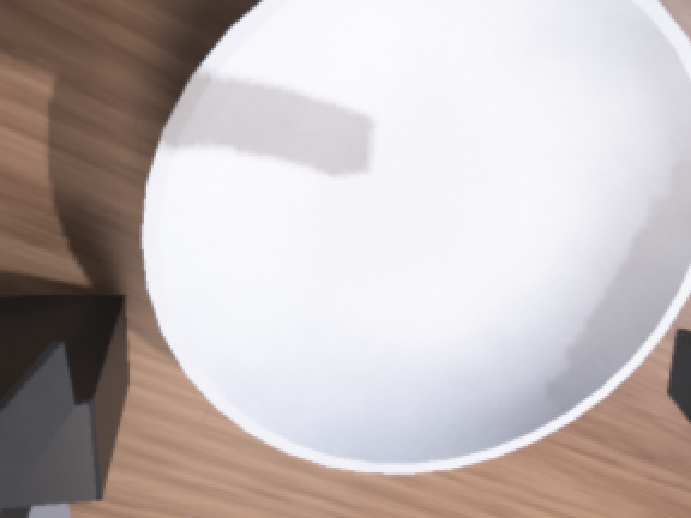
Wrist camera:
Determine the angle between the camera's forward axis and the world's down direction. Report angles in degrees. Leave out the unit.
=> 29
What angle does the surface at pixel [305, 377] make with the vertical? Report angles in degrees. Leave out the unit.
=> 49
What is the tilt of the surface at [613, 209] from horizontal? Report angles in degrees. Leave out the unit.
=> 35
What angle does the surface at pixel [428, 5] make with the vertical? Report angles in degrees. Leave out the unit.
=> 52
